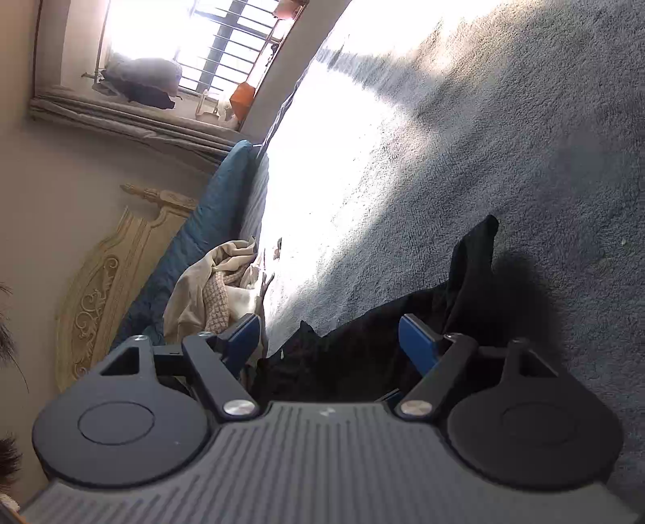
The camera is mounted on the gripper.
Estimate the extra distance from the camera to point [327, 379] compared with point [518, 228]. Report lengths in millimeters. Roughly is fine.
about 134 millimetres
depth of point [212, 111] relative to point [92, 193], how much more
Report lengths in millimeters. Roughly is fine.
about 759 millimetres
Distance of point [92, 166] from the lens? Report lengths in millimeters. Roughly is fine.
about 1482 millimetres
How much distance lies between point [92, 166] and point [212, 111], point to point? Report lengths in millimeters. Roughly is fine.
about 1092 millimetres
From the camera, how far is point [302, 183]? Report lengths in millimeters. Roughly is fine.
about 583 millimetres
